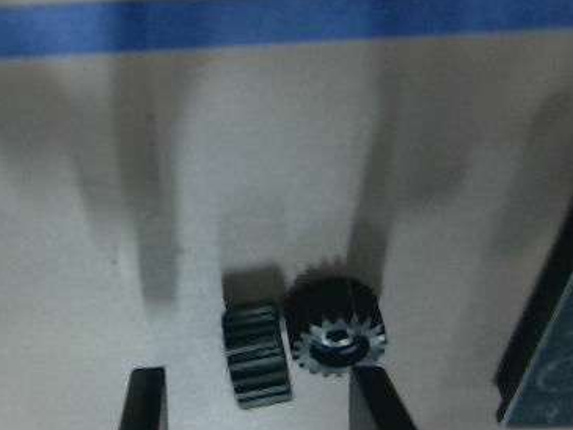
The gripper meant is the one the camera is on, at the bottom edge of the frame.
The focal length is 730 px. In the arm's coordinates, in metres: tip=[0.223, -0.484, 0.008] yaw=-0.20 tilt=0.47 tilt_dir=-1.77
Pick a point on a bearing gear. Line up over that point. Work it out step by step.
Bearing gear: at (310, 339)
Where the gripper would land: (255, 387)
Gap right in the picture ≈ 0.011 m
Gap up in the picture ≈ 0.015 m
Picture right, in the arm's axes = (cos(yaw), sin(yaw)) = (cos(-0.20), sin(-0.20)) = (0.980, -0.199)
Picture up, in the arm's axes = (-sin(yaw), cos(yaw)) = (0.199, 0.980)
Move = gap right × picture right + gap up × picture up = 0.011 × (0.980, -0.199) + 0.015 × (0.199, 0.980) = (0.014, 0.013) m
Target = tip + move = (0.223, -0.484) + (0.014, 0.013) = (0.237, -0.471) m
Length of the move = √(0.014² + 0.013²) = 0.019 m
Lined up before moving (within 0.02 m)? 0.019 < 0.02, so yes
